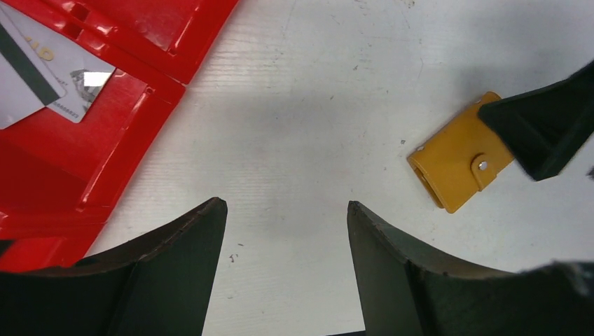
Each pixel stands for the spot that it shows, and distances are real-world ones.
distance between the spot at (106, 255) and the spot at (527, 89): 39.0 cm
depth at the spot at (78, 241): 22.1 cm
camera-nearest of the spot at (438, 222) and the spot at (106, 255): The spot at (106, 255)
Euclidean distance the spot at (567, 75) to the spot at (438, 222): 20.5 cm
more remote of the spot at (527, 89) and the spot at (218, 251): The spot at (527, 89)
